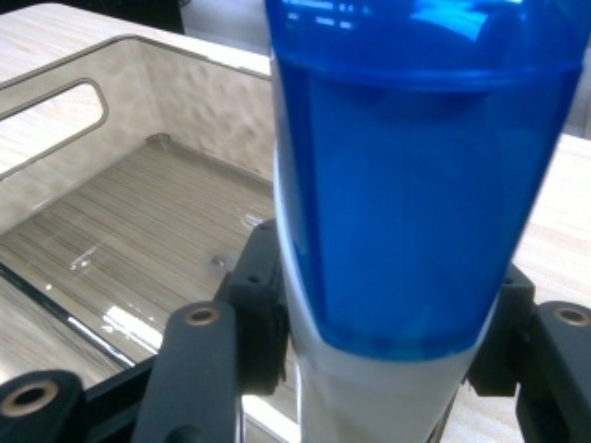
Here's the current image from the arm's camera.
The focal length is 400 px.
- farther from lens, the point at (181, 37) or the point at (283, 320): point at (181, 37)
- straight-line distance the point at (217, 113) to the point at (154, 141) (cm): 6.9
- viewer distance to the point at (72, 102) (cm): 36.7
- distance camera to the point at (228, 24) (cm): 224.3
- nearer of the point at (217, 113) and the point at (28, 45): point at (217, 113)
- estimated depth of the point at (154, 141) (cm): 31.7
